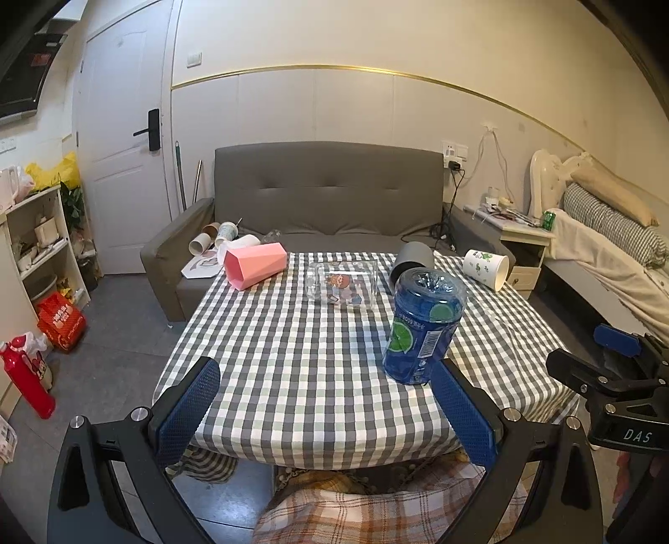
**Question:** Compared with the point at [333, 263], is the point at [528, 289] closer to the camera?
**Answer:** no

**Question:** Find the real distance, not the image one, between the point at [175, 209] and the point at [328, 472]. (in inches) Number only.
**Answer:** 58.6

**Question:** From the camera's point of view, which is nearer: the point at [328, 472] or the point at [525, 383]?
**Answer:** point at [525, 383]

